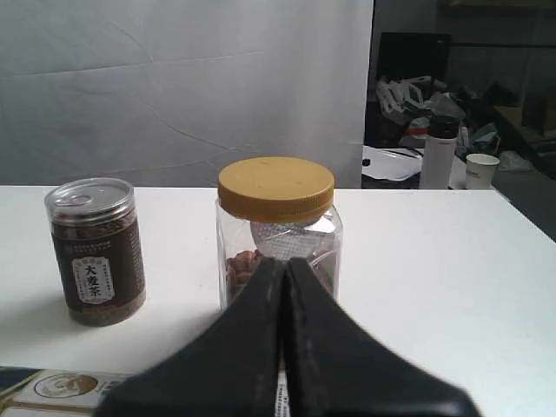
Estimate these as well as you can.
What's the z-distance of the tan-lidded jar at [275, 188] from the camera? Answer: 32.6 cm
Work out how far the dark can at [95, 250] is from the camera's viewpoint. Answer: 38.7 cm
Can you estimate how far the dark can at [95, 250] is from the tan-lidded jar at [275, 188]? Answer: 18.2 cm
What distance separates the spot at pixel [313, 220] from the camera? Answer: 32.4 cm
From the camera, how far is the spot at pixel [109, 254]? Answer: 39.5 cm
Roughly how far is the spot at pixel [109, 254] from the spot at pixel [29, 91] in the actual scene? Answer: 76.1 cm
